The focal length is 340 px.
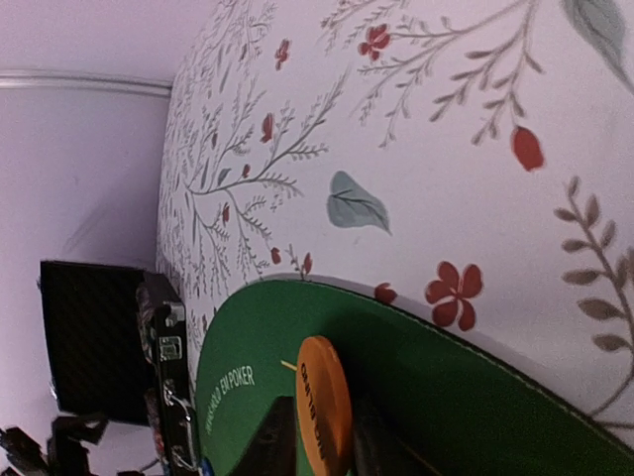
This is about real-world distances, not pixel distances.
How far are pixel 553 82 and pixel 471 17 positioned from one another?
29 millimetres

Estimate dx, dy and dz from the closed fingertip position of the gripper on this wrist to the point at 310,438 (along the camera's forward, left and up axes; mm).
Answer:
(5, 4, -14)

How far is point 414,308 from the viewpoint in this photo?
0.082 m

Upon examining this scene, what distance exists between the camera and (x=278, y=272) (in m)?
0.146

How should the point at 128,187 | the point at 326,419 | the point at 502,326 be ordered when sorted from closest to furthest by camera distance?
the point at 502,326 < the point at 326,419 < the point at 128,187

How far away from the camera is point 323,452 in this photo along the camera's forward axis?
85 millimetres

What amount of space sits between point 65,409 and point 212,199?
0.587 metres

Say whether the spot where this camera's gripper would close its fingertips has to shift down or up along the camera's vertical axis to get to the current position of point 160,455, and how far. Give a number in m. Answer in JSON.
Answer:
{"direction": "down", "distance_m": 0.260}

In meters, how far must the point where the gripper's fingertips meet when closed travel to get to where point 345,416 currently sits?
0.015

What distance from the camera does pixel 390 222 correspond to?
9.1cm

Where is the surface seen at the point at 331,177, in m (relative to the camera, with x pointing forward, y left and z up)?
(0.115, -0.004, 0.020)

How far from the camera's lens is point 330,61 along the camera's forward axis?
116mm

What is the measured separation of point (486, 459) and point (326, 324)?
2.65 inches

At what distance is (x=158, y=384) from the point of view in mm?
323

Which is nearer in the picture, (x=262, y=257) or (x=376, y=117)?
(x=376, y=117)

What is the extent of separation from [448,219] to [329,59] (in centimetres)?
8.1

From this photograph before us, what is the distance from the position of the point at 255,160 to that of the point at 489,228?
135 mm

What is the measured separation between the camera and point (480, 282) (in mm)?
67

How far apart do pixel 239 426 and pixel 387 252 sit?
0.167 meters

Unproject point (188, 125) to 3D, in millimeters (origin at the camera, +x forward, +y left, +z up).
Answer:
(353, 148, 127)

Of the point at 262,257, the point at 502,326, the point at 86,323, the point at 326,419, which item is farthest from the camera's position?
the point at 86,323

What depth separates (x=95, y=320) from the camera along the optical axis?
472 mm

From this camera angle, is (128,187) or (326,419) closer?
(326,419)

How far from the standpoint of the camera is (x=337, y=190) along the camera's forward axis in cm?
11.2

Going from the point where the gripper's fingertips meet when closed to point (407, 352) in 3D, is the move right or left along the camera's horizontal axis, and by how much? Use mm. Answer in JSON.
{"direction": "right", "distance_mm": 21}

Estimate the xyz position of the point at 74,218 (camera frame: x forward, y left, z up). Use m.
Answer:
(0.541, 0.476, 0.035)

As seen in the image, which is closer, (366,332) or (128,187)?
(366,332)
